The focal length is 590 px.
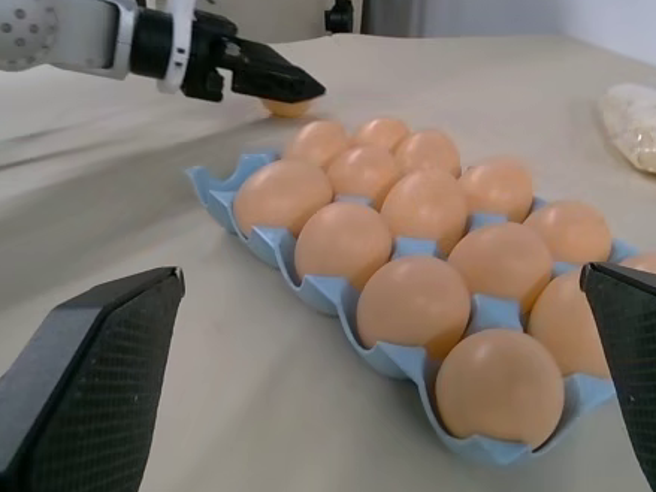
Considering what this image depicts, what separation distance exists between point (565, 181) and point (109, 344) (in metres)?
0.416

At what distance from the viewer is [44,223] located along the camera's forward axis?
34.7cm

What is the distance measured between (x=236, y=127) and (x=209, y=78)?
5.7 centimetres

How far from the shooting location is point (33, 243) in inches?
12.97

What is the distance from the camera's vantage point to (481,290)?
239mm

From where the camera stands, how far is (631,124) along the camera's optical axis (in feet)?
1.481

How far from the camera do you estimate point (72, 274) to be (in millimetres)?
304

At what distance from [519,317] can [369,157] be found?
0.406ft

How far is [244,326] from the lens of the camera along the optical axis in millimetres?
277

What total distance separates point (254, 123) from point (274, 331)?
10.33 inches

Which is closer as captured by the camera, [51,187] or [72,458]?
[72,458]

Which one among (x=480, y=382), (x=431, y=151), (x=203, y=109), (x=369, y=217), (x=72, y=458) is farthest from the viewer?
(x=203, y=109)

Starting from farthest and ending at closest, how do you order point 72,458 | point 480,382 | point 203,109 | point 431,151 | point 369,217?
1. point 203,109
2. point 431,151
3. point 369,217
4. point 480,382
5. point 72,458

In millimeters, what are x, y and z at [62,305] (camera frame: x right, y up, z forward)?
(-35, -8, 79)

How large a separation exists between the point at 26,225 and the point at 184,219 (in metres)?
0.089

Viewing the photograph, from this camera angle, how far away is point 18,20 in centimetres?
35.3

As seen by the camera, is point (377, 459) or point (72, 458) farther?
point (377, 459)

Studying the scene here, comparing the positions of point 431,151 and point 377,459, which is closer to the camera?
point 377,459

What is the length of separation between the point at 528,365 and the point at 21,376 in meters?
0.159

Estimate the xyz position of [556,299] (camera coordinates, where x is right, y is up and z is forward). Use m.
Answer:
(0.087, -0.020, 0.222)

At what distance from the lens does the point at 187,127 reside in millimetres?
487

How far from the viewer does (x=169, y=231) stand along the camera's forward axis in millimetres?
346

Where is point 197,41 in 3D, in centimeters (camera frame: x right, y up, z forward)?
(-9.2, 14.5, 42.0)
